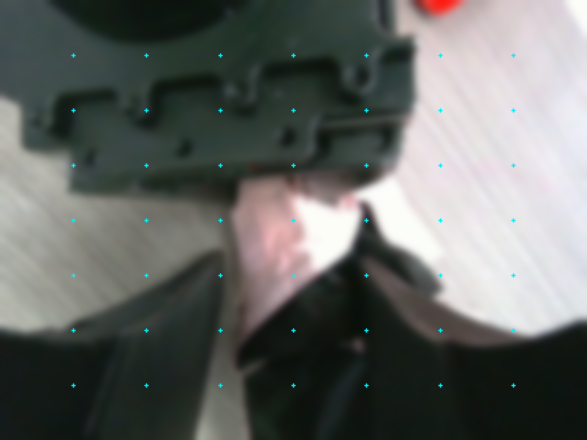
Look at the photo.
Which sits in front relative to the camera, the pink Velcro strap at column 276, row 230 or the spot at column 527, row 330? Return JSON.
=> {"estimate": "pink Velcro strap at column 276, row 230"}
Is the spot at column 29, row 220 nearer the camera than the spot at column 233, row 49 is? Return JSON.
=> {"estimate": false}
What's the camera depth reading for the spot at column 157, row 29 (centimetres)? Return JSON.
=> {"estimate_cm": 6.0}
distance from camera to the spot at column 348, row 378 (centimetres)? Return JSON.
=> {"estimate_cm": 15.0}
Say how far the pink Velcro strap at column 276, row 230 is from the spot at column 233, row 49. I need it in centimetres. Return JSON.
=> {"estimate_cm": 7.7}
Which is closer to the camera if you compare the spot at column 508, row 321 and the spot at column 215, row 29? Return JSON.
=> {"estimate": "spot at column 215, row 29"}
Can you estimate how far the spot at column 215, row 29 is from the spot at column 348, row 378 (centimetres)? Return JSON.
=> {"estimate_cm": 13.8}
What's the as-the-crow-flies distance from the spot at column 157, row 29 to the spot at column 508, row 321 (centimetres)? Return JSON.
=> {"estimate_cm": 27.8}
